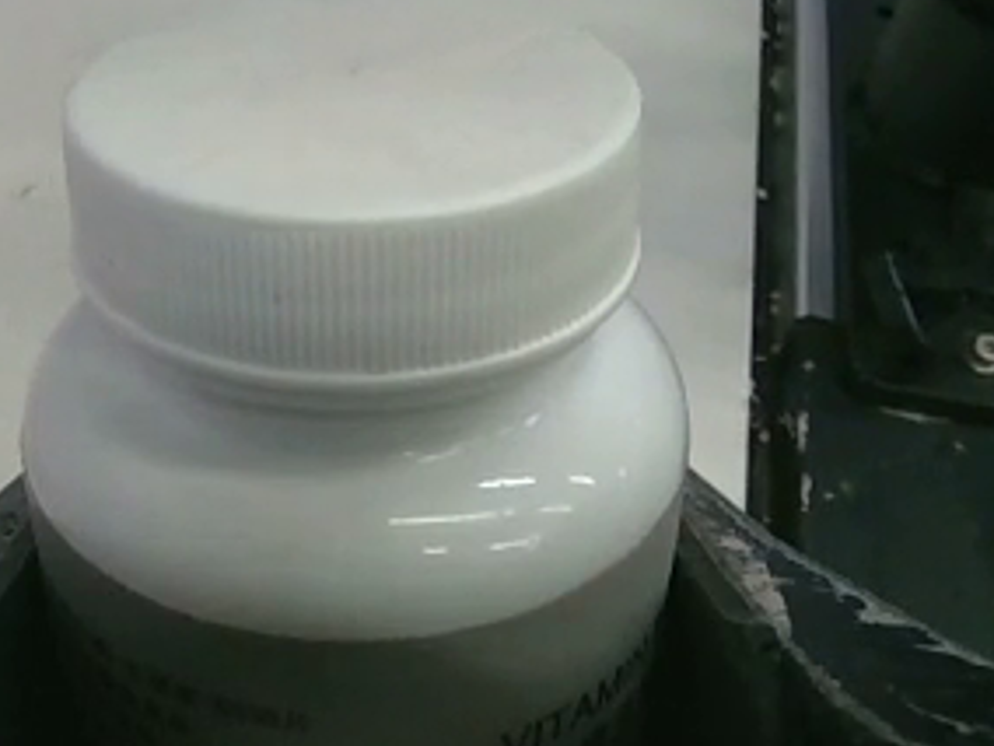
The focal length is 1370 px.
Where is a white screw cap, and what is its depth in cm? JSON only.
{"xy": [365, 190], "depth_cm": 7.5}
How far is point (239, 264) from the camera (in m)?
0.074
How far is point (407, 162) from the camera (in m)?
0.078
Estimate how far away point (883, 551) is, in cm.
32.6
